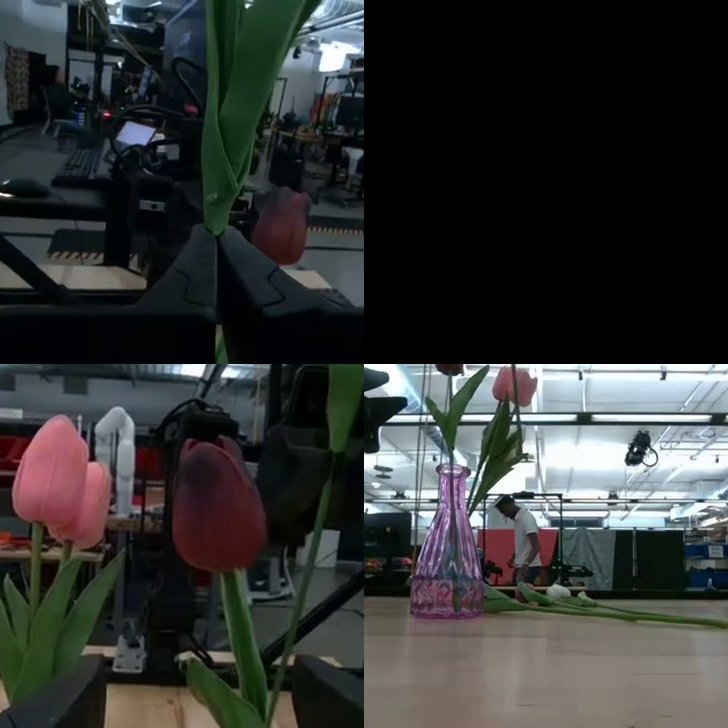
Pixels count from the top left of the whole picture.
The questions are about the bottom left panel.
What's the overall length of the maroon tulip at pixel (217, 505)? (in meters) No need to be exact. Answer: 0.04m.
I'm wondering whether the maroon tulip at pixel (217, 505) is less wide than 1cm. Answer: Nope.
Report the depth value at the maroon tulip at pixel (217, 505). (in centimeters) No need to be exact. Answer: 15cm.
